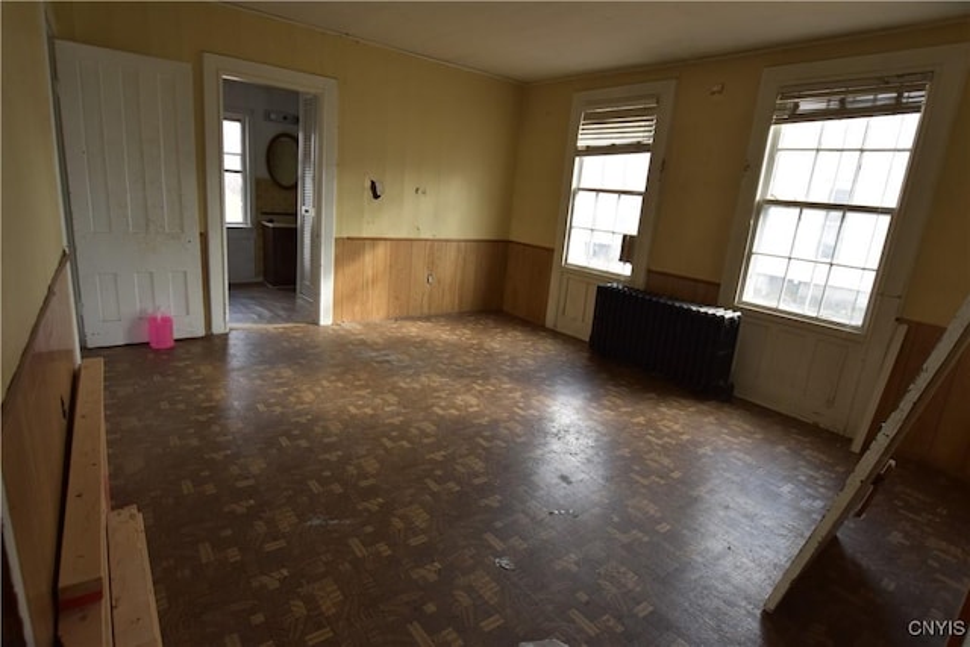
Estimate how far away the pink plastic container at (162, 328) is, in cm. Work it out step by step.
Opposite edges: (160, 312), (160, 350)
Physical size ≈ 30.3 cm
Apparent size = 350 − 312 = 38 px
Focal length ≈ 520 px
Distance from the camera = focal length × physical size / apparent size = 520 × 30.3 / 38 = 414.6 cm
